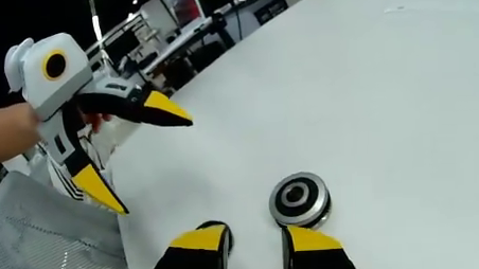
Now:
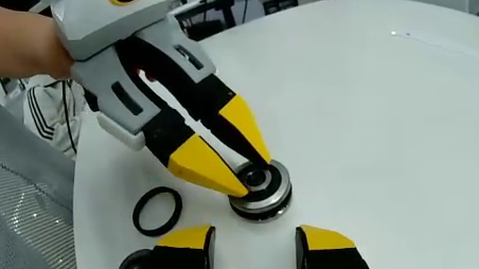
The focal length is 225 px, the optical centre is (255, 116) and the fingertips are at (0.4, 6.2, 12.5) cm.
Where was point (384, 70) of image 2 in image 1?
[385, 52]
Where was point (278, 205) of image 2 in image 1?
[319, 212]
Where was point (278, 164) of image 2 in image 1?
[309, 175]
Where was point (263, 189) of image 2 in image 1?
[303, 202]
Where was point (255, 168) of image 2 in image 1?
[292, 184]
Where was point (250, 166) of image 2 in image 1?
[287, 183]
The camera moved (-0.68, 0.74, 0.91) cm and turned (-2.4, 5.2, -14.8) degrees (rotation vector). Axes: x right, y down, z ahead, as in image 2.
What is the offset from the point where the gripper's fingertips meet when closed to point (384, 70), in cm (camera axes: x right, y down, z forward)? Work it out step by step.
Same point in image 1: (385, 52)
Lens distortion: too large to triangulate
Estimated depth ≈ 25.9 cm
Right of the camera ≈ 17.0 cm
Down from the camera ≈ -6.1 cm
Offset = (right, down, depth) − fingertips = (17.0, -6.1, 25.9) − (0.4, 6.2, 12.5) = (16.6, -12.3, 13.4) cm
Between the fingers? no
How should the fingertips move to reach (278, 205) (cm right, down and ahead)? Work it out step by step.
Same point in image 1: (319, 212)
Lens distortion: too large to triangulate
Estimated depth ≈ 13.0 cm
Right of the camera ≈ 1.4 cm
Down from the camera ≈ 5.5 cm
Offset = (right, down, depth) − fingertips = (1.4, 5.5, 13.0) − (0.4, 6.2, 12.5) = (1.0, -0.7, 0.5) cm
Between the fingers? yes
